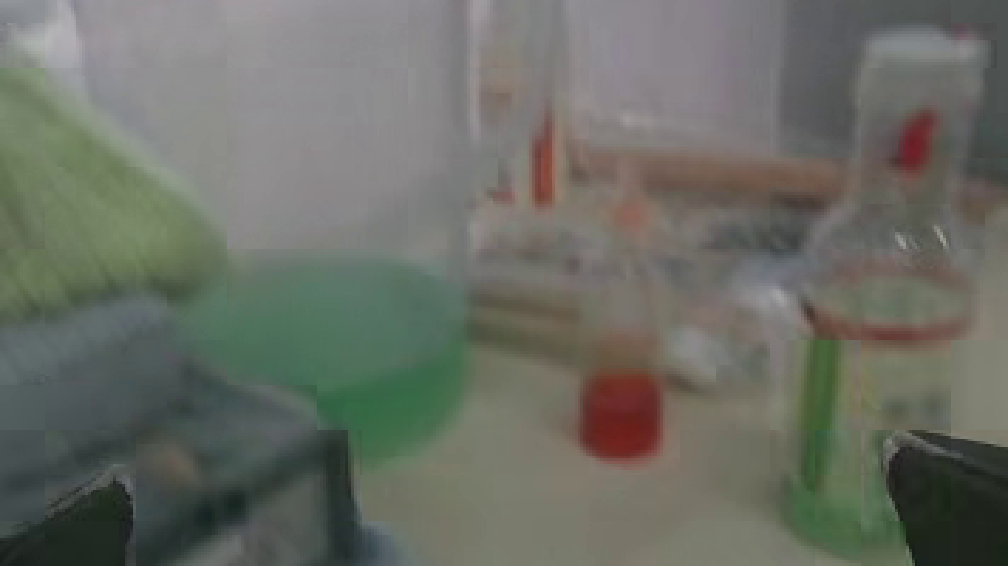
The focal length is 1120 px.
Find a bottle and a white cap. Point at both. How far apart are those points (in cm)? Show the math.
Bottle: at (890, 273), depth: about 39.2 cm
White cap: at (932, 66), depth: about 36.6 cm
Offset in the image plane: about 6.6 cm
Depth offset = 39.2 - 36.6 = 2.6 cm
Distance = sqrt(offset in the image plane^2 + depth offset^2) = sqrt(6.6^2 + 2.6^2) = 7.1 cm
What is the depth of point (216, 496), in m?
0.352
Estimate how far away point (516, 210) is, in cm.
73.7
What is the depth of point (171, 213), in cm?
38.1
